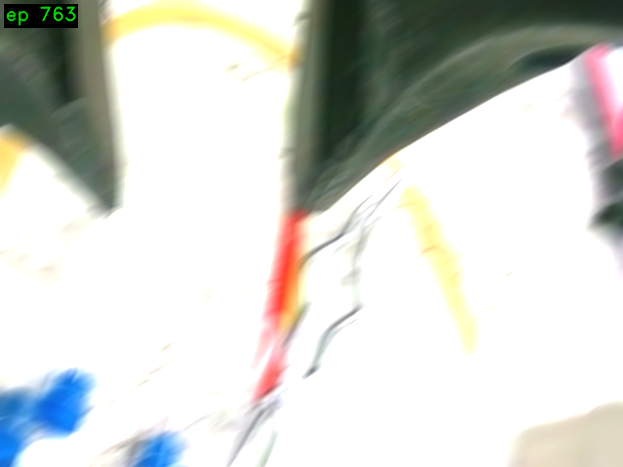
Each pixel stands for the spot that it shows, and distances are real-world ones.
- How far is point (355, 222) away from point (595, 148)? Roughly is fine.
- I get 29 cm.
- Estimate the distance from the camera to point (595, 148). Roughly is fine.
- Looks like 55 cm.
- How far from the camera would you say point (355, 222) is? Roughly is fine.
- About 33 cm from the camera.
